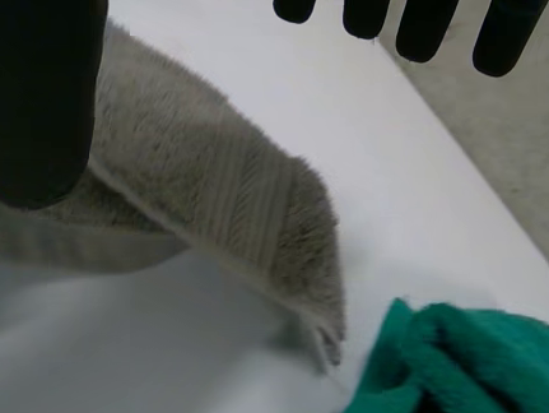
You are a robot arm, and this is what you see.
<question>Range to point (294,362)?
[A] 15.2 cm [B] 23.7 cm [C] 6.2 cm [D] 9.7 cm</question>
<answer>B</answer>
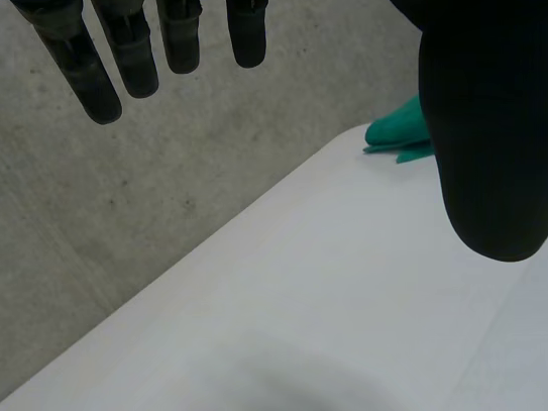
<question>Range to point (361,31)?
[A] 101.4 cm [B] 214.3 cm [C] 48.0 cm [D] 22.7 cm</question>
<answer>A</answer>
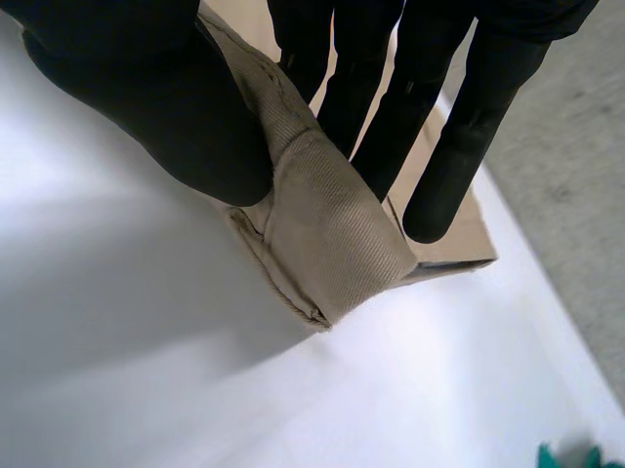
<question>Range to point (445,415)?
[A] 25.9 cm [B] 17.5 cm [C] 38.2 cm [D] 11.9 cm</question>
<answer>A</answer>
